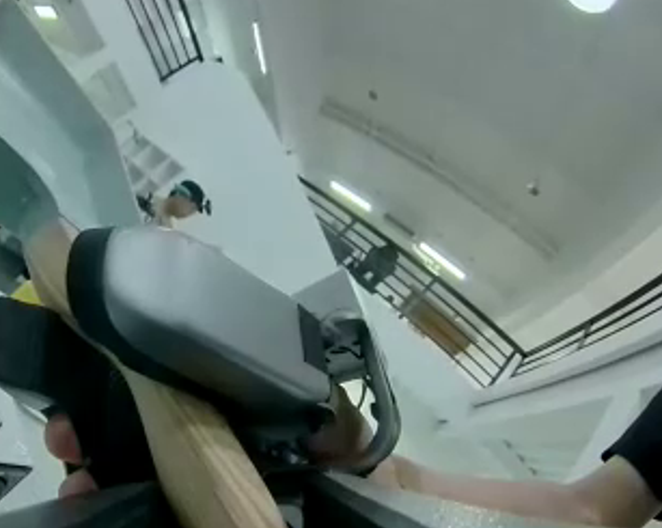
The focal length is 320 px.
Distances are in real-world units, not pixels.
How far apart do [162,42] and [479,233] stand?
6.36 metres

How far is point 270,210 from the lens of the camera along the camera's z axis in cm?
308.3

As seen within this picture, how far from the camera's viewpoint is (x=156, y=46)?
3948mm

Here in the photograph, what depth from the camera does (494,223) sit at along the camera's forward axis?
240.71 inches

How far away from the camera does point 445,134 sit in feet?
18.75

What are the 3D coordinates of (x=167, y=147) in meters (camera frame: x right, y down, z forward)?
(-1.838, -1.428, 3.449)

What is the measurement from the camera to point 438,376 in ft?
13.52

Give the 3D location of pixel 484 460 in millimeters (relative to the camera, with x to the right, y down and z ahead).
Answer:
(2405, 2772, 4297)

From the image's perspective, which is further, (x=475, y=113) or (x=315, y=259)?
(x=475, y=113)

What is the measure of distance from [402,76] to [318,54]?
181.3 centimetres

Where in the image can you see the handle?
(229, 503)

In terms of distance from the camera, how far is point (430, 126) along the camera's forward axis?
5.80 meters

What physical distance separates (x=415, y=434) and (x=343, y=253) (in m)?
2.90

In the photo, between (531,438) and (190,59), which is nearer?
(531,438)

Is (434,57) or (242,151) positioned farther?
(434,57)

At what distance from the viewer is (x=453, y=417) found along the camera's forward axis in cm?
397.3

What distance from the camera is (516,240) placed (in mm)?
5971

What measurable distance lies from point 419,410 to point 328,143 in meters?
6.02
